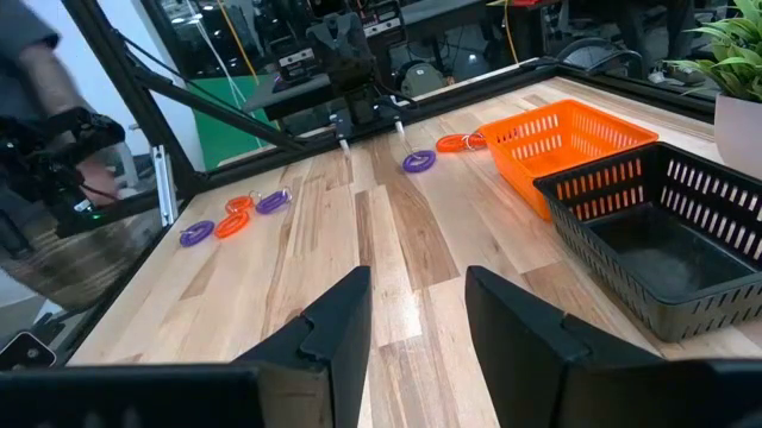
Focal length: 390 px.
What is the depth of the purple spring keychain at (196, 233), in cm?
53.4
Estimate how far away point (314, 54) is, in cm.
50.2
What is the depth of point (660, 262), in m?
0.276
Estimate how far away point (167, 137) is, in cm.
67.4
